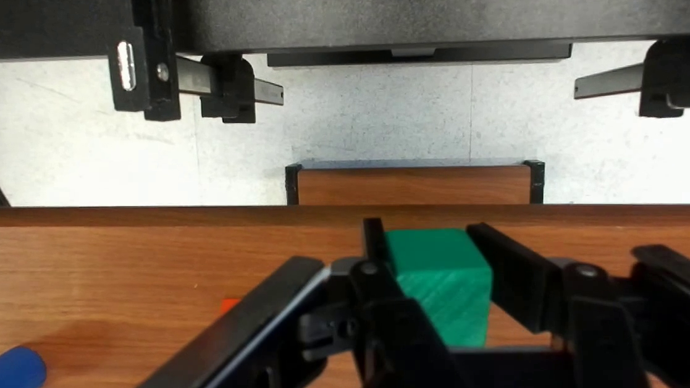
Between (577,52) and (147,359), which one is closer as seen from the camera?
(147,359)

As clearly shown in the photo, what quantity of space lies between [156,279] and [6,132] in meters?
1.14

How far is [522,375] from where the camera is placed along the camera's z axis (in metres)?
0.09

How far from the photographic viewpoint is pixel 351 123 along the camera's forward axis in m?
1.01

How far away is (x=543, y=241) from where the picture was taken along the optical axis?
238mm

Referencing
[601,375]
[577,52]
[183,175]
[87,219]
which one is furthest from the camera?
[183,175]

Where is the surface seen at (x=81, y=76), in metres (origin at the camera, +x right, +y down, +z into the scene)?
(-0.626, -0.278, 1.093)

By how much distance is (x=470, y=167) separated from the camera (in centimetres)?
93.8

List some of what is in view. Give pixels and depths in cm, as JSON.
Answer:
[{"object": "green cube", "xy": [446, 295], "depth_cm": 14.0}]

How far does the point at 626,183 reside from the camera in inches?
37.33

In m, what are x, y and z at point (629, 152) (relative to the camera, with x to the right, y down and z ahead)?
(0.592, -0.086, 0.934)

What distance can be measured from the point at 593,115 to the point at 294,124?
2.099 ft

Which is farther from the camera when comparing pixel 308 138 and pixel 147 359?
pixel 308 138

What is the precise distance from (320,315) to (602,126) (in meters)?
0.99

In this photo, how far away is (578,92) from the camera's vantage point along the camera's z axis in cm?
38.4

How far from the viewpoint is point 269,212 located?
271 millimetres

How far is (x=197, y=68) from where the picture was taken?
245mm

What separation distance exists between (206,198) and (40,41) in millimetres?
896
